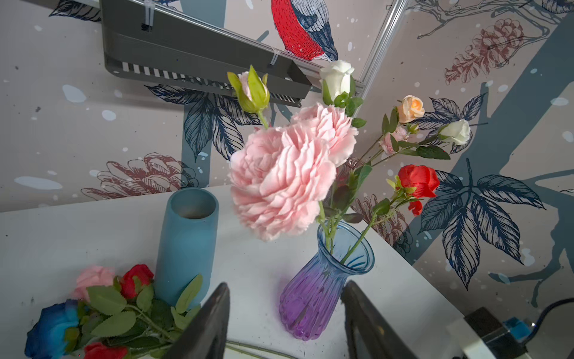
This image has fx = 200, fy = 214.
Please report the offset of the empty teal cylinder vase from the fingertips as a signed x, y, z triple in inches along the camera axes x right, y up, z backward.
(-5.7, -1.8, -7.8)
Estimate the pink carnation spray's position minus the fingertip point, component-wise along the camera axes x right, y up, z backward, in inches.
(-0.1, 1.9, -0.9)
